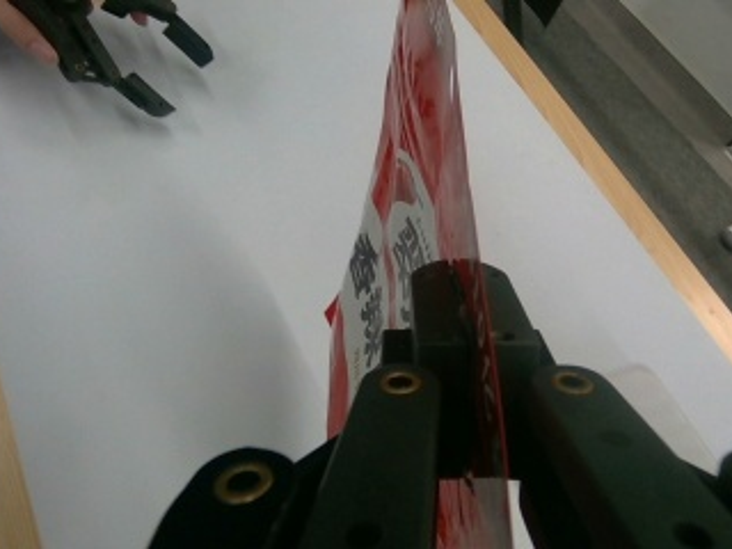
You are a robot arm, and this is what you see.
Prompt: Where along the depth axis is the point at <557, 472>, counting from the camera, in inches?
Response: Looks like 2.3 in.

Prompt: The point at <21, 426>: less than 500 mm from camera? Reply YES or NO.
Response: YES.

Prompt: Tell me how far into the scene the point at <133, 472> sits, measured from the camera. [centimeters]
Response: 32.0 cm.

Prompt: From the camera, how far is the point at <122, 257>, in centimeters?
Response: Its depth is about 37.6 cm.

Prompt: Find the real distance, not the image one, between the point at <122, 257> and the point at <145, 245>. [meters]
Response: roughly 0.017 m

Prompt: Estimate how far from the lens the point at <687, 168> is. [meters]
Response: 1.447 m, roughly.

